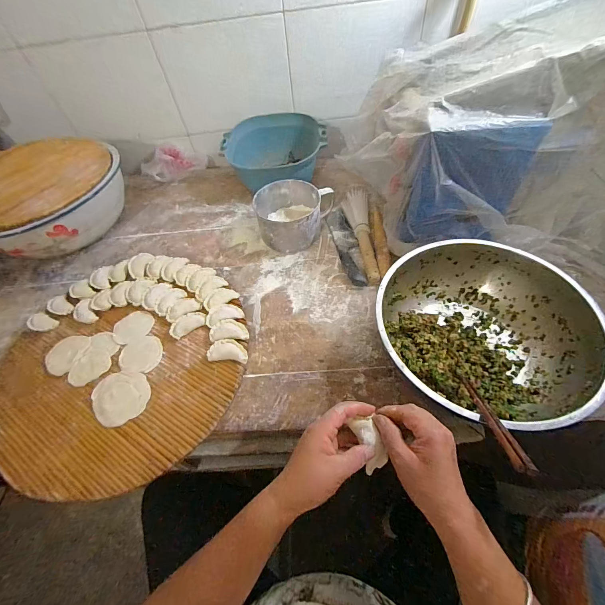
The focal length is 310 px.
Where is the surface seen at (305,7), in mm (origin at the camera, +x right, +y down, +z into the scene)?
(6, -682, 713)

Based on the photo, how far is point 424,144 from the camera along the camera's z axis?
47.8 centimetres

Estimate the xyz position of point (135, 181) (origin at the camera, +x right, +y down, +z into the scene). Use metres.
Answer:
(-0.474, -0.344, 0.877)

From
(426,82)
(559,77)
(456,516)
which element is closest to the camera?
(456,516)

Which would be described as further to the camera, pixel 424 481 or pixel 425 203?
pixel 425 203

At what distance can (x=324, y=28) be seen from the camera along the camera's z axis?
0.750 meters

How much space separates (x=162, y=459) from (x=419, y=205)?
0.583m

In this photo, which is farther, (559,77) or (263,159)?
(263,159)

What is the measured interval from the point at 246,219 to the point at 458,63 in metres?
0.519

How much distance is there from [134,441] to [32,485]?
13.6 centimetres

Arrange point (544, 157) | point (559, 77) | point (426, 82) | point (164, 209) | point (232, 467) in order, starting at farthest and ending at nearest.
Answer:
1. point (164, 209)
2. point (232, 467)
3. point (426, 82)
4. point (544, 157)
5. point (559, 77)

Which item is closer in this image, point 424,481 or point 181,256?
point 424,481

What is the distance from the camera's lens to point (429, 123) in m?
0.466

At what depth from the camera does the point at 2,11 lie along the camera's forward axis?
698mm

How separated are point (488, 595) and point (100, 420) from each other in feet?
1.735

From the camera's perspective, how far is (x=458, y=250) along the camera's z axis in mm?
544

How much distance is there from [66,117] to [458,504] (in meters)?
1.239

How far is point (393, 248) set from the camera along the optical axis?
63.4 centimetres

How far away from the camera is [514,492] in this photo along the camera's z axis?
0.633m

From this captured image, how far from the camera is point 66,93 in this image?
33.14 inches

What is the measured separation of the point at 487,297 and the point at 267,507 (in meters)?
0.503

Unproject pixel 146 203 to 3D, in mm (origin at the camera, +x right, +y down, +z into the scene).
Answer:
(-423, -267, 836)

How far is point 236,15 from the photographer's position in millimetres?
736
